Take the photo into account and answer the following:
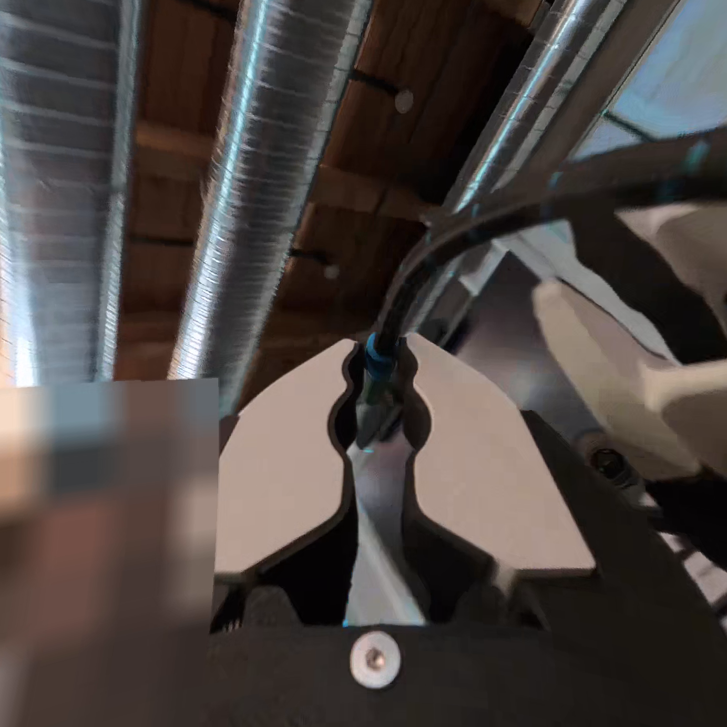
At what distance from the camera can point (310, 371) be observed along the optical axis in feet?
0.361

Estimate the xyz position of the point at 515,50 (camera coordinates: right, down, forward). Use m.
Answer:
(0.963, -1.981, 2.642)

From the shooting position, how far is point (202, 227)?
6.625 feet

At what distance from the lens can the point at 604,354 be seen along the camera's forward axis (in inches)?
3.42

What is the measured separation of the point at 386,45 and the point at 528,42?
94.3 centimetres

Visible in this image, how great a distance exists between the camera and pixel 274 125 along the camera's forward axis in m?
1.714

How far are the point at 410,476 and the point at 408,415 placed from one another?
2.2 centimetres

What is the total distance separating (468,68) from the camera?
2696 millimetres

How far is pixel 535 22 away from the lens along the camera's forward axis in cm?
237.5

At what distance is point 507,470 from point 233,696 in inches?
2.17

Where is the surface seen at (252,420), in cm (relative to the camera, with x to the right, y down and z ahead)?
(-2.4, 1.2, 9.4)

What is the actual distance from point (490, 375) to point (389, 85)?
1.959 meters

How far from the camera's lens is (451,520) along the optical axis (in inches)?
2.77

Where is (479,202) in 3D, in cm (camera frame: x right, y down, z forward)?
(2.4, -3.3, 8.7)

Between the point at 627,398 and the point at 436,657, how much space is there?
6.8cm

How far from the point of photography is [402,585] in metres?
2.726

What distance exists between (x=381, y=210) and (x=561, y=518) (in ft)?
9.774

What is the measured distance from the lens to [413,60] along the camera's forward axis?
8.243 ft
